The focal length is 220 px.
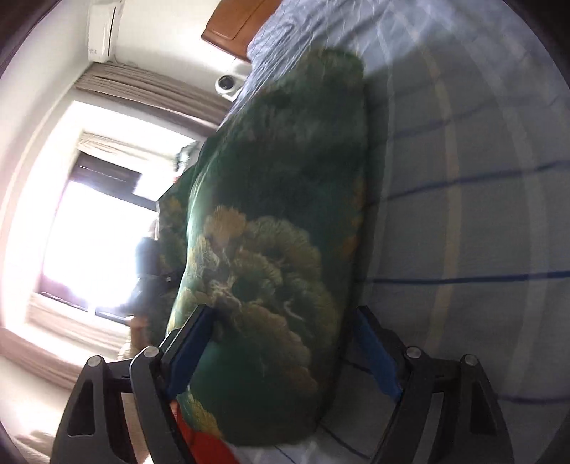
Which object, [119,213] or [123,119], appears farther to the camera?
[119,213]

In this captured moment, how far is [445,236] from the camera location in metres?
0.075

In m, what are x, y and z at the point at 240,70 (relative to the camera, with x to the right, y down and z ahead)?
(-0.389, -1.714, 1.582)

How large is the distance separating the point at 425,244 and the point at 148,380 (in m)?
0.123

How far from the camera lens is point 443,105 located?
0.080 metres

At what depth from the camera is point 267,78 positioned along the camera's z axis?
60.3 cm

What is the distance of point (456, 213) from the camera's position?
71mm

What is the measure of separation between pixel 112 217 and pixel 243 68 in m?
2.382

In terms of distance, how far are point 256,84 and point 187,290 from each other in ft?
2.999

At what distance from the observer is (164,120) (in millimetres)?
1777

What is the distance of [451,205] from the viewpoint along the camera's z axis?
7.3 centimetres

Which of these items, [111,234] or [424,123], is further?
[111,234]

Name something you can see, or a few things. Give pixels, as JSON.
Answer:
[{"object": "glossy green floral satin garment", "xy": [271, 228]}]

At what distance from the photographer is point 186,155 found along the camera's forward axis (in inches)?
79.02

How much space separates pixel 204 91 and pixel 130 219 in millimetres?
1841

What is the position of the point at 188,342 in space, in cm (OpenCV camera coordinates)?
(-4.1, 4.2, 8.5)

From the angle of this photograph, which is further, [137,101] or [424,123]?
[137,101]

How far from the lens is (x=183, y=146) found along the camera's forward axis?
2.136 meters
